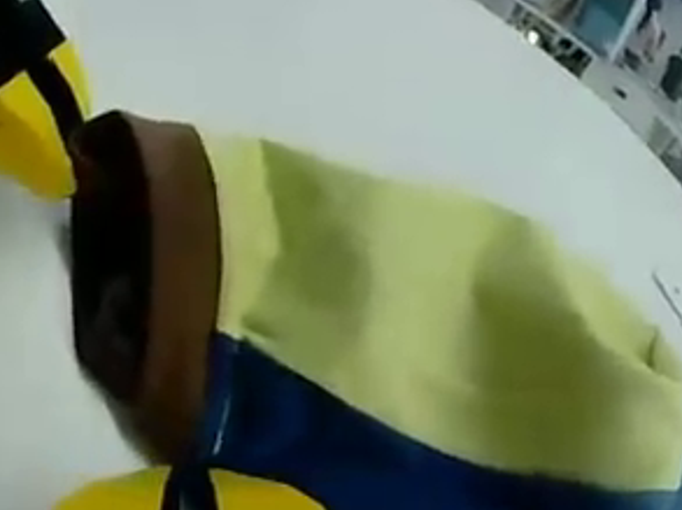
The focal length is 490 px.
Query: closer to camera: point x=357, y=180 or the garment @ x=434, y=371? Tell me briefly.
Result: Checking point x=357, y=180 against the garment @ x=434, y=371, the one with less depth is the garment @ x=434, y=371.
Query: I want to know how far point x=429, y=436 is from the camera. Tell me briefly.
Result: Relative to the camera, point x=429, y=436 sits at a depth of 11.1 centimetres.
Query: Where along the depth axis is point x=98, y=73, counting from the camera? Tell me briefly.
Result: Point x=98, y=73 sits 22.9 centimetres from the camera.
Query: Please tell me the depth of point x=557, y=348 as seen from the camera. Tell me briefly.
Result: In camera coordinates, point x=557, y=348 has a depth of 11.5 centimetres.
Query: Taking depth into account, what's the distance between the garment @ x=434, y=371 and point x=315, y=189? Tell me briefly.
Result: The distance of the garment @ x=434, y=371 from point x=315, y=189 is about 6.1 centimetres.
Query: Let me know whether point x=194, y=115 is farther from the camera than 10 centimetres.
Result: Yep.
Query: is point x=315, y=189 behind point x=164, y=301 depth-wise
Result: Yep.
